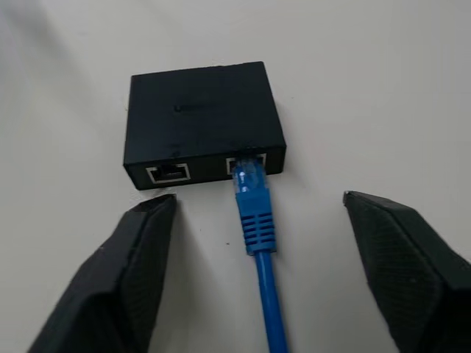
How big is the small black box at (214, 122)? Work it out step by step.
Physical size ≈ 5.1 cm
Edges: (126, 133), (278, 115)
Apparent size = √((278 − 126)² + (133 − 115)²) = 153 px
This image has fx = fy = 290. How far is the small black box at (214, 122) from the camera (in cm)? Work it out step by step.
Distance = focal length × physical size / apparent size = 290 × 5.1 / 153 = 9.7 cm
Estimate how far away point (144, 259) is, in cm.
6.9
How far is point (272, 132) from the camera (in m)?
0.095
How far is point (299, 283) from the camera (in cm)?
8.7
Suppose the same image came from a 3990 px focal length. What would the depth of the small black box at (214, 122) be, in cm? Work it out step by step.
Distance = focal length × physical size / apparent size = 3990 × 5.1 / 153 = 133.0 cm
